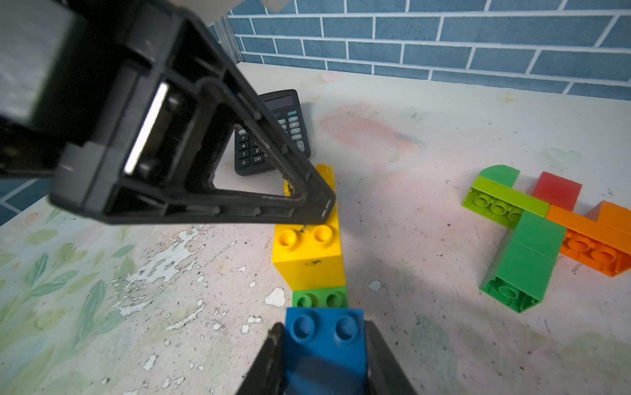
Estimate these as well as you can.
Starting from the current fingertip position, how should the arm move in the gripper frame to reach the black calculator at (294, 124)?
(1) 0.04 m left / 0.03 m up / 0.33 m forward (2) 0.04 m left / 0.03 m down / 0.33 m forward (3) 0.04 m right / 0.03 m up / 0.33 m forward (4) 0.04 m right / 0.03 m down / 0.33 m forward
1

